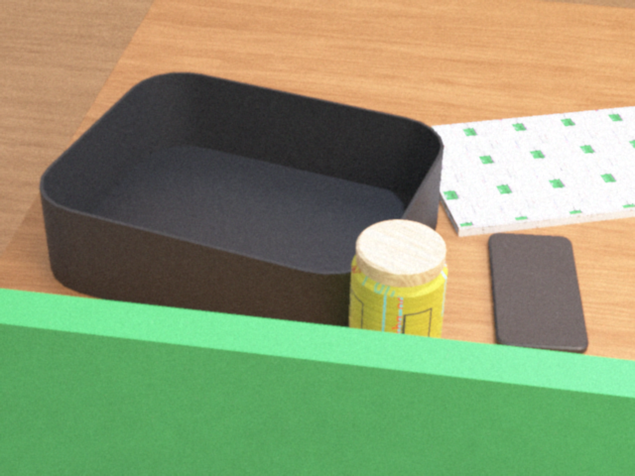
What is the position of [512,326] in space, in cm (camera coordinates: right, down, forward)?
(15.5, 7.1, 98.0)

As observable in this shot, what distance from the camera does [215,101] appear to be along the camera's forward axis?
1.16 metres

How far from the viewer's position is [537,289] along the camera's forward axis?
3.344ft

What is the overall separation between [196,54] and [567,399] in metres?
0.98

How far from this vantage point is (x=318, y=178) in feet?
3.79

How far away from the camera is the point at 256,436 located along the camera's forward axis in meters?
0.48

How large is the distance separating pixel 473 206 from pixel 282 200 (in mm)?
174

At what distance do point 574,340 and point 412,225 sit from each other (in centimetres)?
19.1

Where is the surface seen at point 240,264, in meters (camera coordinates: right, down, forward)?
(-0.058, 0.020, 0.931)

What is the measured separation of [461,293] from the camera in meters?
1.03

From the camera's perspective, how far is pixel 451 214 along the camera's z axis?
111.0 cm

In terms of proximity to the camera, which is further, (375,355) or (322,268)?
(322,268)

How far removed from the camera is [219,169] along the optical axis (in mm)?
1166

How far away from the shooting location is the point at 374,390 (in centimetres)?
45.2

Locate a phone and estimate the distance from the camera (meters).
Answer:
(536,293), 1.015 meters

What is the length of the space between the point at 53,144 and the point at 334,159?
147.7cm

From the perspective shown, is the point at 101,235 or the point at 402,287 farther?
the point at 101,235

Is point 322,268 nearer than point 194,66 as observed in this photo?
Yes
